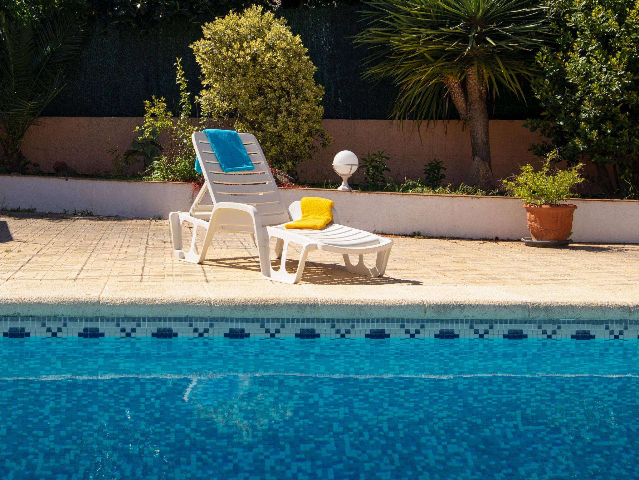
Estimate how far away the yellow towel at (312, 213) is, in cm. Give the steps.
Edge pixels: (285, 224), (327, 223)
Physical size: about 33.8 cm
Size in pixels = sqrt((327 - 285)^2 + (224 - 223)^2) = 42 px
Focal length: about 660 px
Distance from the camera = focal length * physical size / size in pixels = 660 * 33.8 / 42 = 531.1 cm
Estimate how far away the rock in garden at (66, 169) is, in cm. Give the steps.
Edge pixels: (54, 173), (77, 173)
Physical size: about 35.9 cm
Size in pixels = 77 - 54 = 23 px
Distance from the camera = focal length * physical size / size in pixels = 660 * 35.9 / 23 = 1030.2 cm
